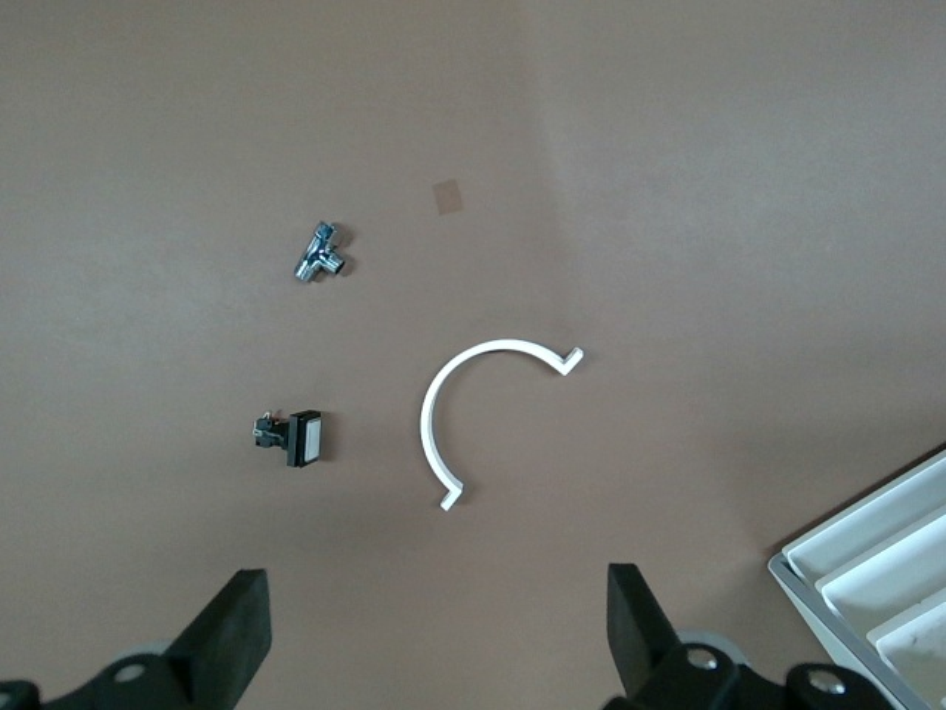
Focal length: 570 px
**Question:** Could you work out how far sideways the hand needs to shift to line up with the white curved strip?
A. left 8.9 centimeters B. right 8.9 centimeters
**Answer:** B.

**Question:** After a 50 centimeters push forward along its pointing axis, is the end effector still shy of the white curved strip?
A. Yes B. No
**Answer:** B.

